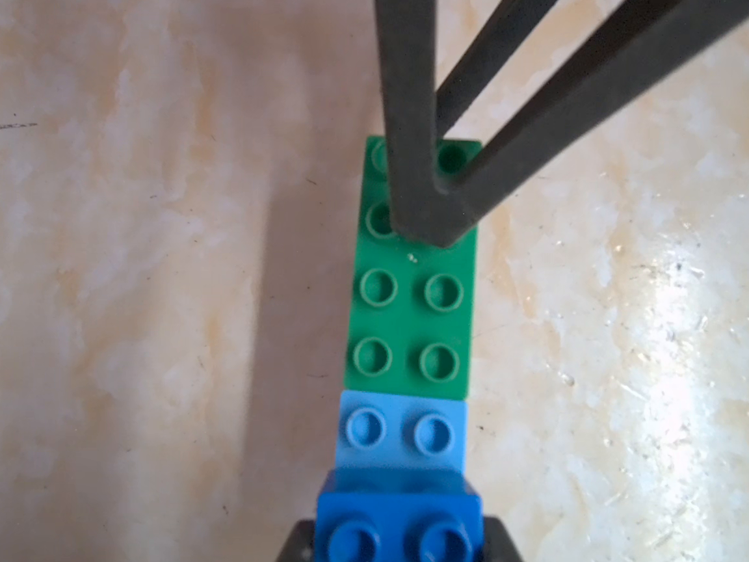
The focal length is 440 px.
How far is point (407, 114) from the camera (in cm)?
8.3
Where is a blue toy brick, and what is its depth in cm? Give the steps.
Pixel: (398, 431)
Edges: (339, 428), (465, 437)
Size in the image = sqrt((465 - 339)**2 + (437 - 428)**2) = 126 px
Physical size ~ 2.9 cm
Depth = focal length * physical size / size in the image = 440 * 2.9 / 126 = 10.1 cm
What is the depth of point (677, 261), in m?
0.18
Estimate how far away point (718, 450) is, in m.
0.17
